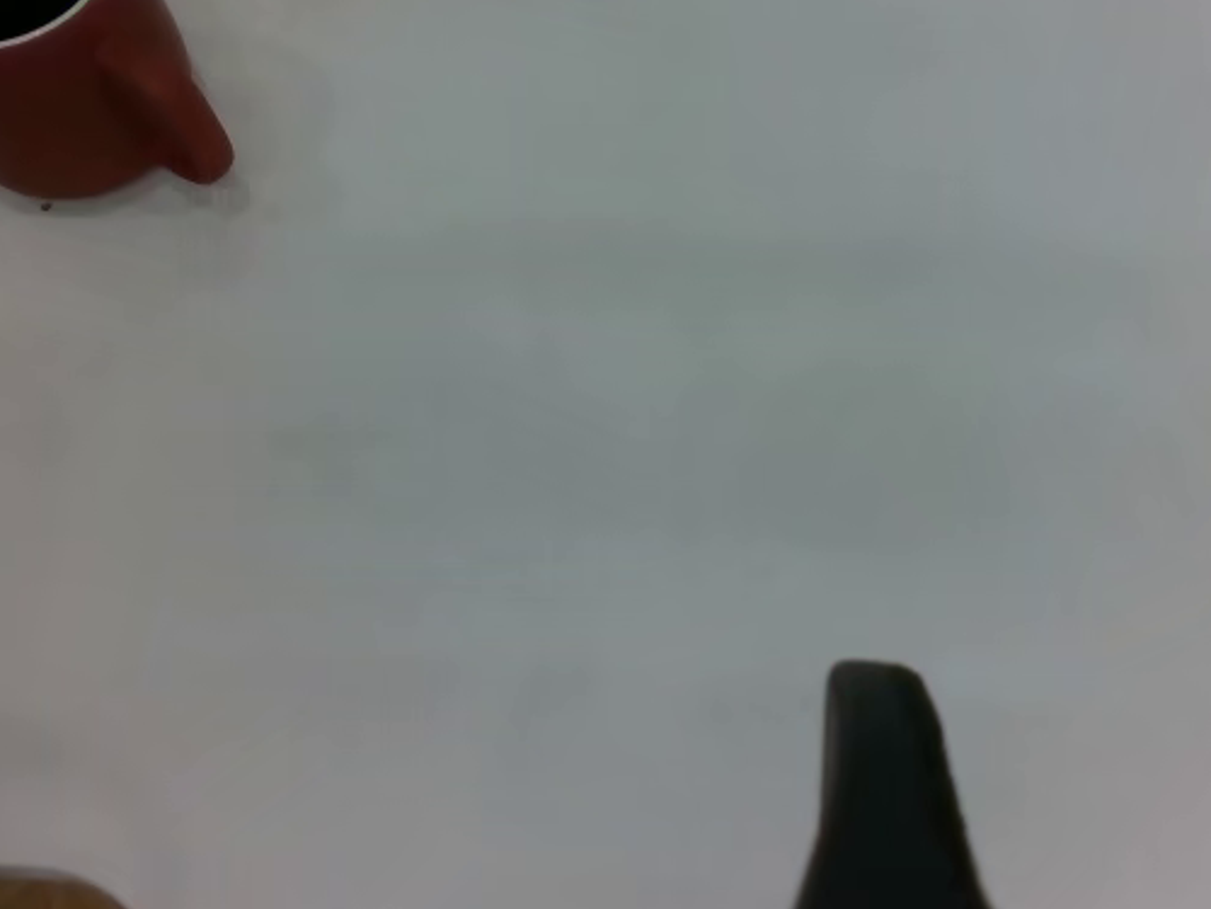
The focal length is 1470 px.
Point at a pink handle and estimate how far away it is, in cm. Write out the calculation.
Pixel: (156, 86)
Edges: (130, 43), (212, 181)
Apparent span = √((212 - 130)² + (181 - 43)²) = 161 px
Real span ≈ 6.0 cm
Distance from the camera = focal length × real span / apparent span = 1470 × 6.0 / 161 = 54.8 cm
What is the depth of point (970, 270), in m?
0.561
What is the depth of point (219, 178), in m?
0.581
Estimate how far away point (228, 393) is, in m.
0.536
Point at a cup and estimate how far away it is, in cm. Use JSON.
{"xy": [81, 103], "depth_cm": 53.8}
